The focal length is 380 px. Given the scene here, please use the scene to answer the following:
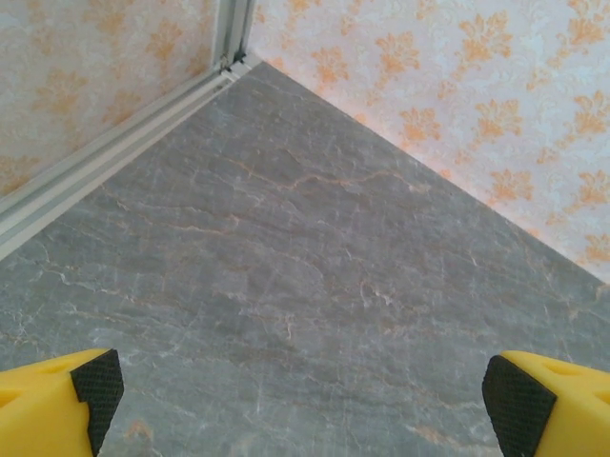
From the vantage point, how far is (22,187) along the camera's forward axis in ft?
1.15

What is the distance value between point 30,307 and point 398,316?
323 millimetres

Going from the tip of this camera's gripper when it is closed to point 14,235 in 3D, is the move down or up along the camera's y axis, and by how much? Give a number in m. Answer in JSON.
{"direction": "up", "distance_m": 0.029}

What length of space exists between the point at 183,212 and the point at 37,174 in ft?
0.50

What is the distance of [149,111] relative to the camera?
0.45 meters

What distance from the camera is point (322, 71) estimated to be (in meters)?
0.51

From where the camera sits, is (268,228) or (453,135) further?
(453,135)

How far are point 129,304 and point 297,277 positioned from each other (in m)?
0.15

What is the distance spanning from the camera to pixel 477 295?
0.42 metres

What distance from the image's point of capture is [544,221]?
19.28 inches

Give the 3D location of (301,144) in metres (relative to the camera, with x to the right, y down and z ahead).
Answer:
(0.002, -0.105, 0.463)

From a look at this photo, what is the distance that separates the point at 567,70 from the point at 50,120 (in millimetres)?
513

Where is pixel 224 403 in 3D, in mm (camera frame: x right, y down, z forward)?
(-60, 137, 294)

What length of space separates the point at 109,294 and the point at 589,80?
493 mm

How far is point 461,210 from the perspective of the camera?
48.5 cm

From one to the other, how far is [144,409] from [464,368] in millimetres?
294

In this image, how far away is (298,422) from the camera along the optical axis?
0.30m

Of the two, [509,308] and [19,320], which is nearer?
[19,320]

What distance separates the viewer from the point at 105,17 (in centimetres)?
34.5

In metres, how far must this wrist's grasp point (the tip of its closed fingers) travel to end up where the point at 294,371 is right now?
0.24

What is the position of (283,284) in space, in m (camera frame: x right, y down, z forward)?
(-0.016, 0.053, 0.360)

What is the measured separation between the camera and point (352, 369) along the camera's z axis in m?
0.34

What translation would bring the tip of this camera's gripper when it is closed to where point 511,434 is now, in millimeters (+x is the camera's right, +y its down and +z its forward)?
(46, 11, -10)

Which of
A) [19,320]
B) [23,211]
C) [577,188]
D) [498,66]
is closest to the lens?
[19,320]

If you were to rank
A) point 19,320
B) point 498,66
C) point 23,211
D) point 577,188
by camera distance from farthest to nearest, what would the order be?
point 577,188 > point 498,66 > point 23,211 > point 19,320

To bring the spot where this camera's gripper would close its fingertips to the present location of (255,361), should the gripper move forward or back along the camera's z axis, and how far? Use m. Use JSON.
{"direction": "forward", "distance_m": 0.224}

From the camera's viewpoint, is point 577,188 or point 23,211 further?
point 577,188
